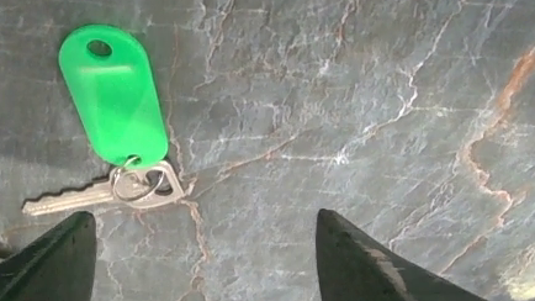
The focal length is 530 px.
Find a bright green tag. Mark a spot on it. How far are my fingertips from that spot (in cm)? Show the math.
Where the fingertips would meet: at (203, 217), depth ≈ 14.9 cm
Bright green tag: at (105, 68), depth ≈ 13.0 cm
Ahead = object depth - fingertip depth = 13.0 - 14.9 = -1.9 cm
Right of the fingertips ≈ -2.4 cm
Down from the fingertips ≈ -3.9 cm
Straight-line distance = √(ahead² + right² + down²) = √((-1.9)² + (-2.4)² + (-3.9)²) = 5.0 cm
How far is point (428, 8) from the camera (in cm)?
12.8
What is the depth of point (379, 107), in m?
0.153
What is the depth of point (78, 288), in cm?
13.2
